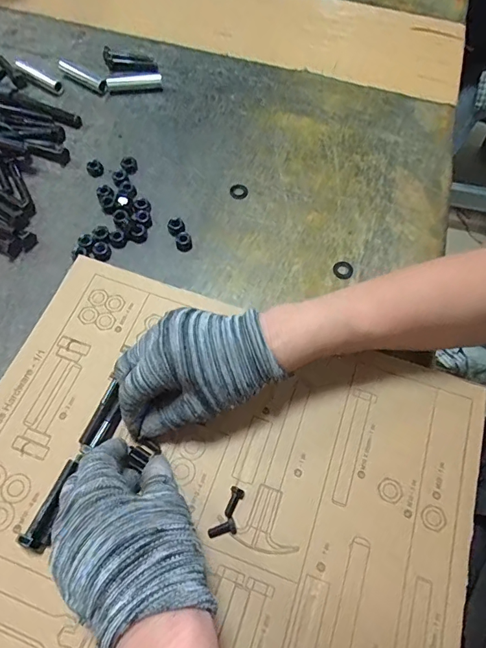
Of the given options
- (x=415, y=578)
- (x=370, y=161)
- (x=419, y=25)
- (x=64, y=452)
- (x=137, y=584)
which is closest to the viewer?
(x=137, y=584)

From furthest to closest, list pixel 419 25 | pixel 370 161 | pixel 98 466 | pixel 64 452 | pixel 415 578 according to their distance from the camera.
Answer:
pixel 419 25 > pixel 370 161 > pixel 64 452 > pixel 415 578 > pixel 98 466

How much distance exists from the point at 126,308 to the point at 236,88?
0.332 meters

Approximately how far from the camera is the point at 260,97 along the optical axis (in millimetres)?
534

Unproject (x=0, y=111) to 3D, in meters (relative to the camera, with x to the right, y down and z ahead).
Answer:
(-0.275, -0.241, 0.489)

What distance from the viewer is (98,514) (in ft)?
0.772

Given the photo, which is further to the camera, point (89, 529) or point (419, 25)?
point (419, 25)

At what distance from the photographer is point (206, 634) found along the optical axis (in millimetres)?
211

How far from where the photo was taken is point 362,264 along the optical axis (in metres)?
0.426

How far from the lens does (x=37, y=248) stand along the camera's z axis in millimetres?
428

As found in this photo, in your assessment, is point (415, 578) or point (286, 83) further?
point (286, 83)

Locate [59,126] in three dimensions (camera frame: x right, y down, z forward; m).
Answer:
(-0.210, -0.225, 0.492)

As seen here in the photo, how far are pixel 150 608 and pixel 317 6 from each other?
735 millimetres

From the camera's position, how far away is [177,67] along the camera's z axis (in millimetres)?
555

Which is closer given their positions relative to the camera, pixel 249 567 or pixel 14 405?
pixel 249 567

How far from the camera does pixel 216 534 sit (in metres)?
0.303

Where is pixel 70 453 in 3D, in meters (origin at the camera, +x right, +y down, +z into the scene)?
(-0.130, 0.097, 0.325)

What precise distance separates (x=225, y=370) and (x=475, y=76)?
1.143 metres

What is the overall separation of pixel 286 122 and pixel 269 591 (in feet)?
1.566

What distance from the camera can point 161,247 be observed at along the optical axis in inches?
16.97

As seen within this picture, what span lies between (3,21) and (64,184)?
1.040 feet

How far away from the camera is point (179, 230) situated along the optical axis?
17.16 inches

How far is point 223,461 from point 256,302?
147 millimetres
